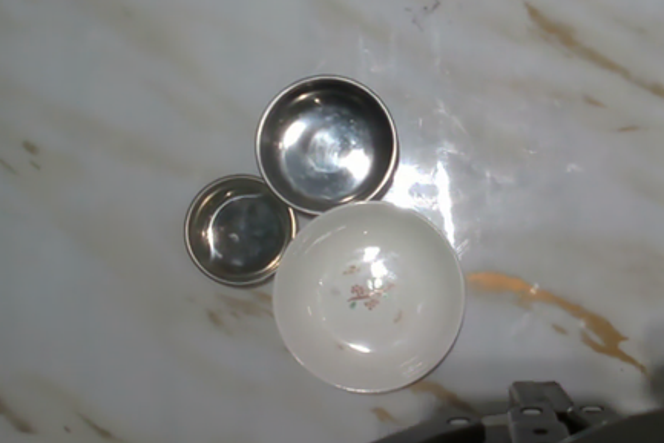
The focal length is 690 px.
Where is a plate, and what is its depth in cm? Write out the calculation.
Location: (368, 279)
Opposite edges: (275, 297), (463, 297)
Size in the image = 463 - 275 = 188 px
True size ≈ 10.4 cm
Depth = focal length × true size / size in the image = 690 × 10.4 / 188 = 38.2 cm
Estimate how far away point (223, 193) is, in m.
0.386
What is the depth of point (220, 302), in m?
0.388
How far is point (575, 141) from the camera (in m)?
0.391
